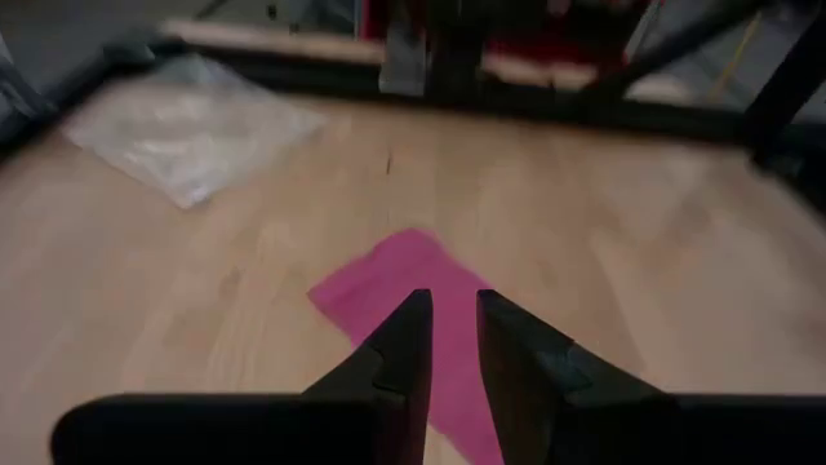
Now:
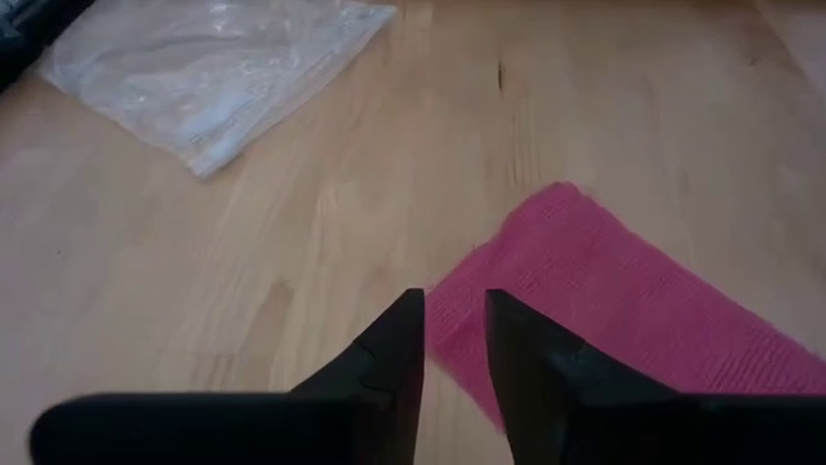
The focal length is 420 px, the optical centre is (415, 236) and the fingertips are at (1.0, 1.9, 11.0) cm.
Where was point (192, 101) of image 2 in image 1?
[179, 161]
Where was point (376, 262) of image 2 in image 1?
[293, 265]
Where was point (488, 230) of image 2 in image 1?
[365, 250]
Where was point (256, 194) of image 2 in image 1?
[220, 222]
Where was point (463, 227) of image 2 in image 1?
[350, 248]
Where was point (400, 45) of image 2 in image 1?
[327, 143]
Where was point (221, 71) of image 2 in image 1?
[200, 145]
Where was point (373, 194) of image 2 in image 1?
[295, 226]
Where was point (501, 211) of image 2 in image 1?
[375, 240]
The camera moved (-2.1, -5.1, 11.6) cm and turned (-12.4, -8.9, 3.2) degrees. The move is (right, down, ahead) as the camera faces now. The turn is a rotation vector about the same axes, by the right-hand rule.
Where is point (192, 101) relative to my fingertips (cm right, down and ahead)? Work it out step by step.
Match in image 1: (179, 161)
Lens distortion: small
Without the rotation = (179, 161) rotated by (12.4, 8.9, -3.2) degrees = (242, 83)
Disparity in x = 242 - 192 = 50 px
Pixels from centre = 242 - 415 = -173 px
Depth = (focal length * move right - pixels from centre * move ahead) / disparity = (420 * (-2.1) - (-173) * 11.6) / 50 = (-882 - (-2006.8)) / 50 = 1124.8 / 50 = 22.5 cm
Right of the camera = (x - centre x) * depth / focal length = (192 - 415) * 22.5 / 420 = -11.9 cm
Down from the camera = (y - centre y) * depth / focal length = (101 - 236) * 22.5 / 420 = -7.2 cm
Offset = (right, down, depth) - fingertips = (-11.9, -7.2, 22.5) - (1.0, 1.9, 11.0) = (-12.9, -9.1, 11.5) cm
Between the fingers? no
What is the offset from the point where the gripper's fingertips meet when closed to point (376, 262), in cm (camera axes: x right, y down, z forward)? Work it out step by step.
Match in image 1: (293, 265)
Lens distortion: small
Without the rotation = (293, 265) rotated by (12.4, 8.9, -3.2) degrees = (360, 179)
Disparity in y = 179 - 262 = -83 px
Pixels from centre = 179 - 236 = -57 px
Depth = (focal length * move down - pixels from centre * move ahead) / disparity = (420 * (-5.1) - (-57) * 11.6) / (-83) = (-2142 - (-661.2)) / (-83) = -1480.8 / (-83) = 17.8 cm
Right of the camera = (x - centre x) * depth / focal length = (376 - 415) * 17.8 / 420 = -1.7 cm
Down from the camera = (y - centre y) * depth / focal length = (262 - 236) * 17.8 / 420 = 1.1 cm
Offset = (right, down, depth) - fingertips = (-1.7, 1.1, 17.8) - (1.0, 1.9, 11.0) = (-2.7, -0.8, 6.8) cm
Between the fingers? no
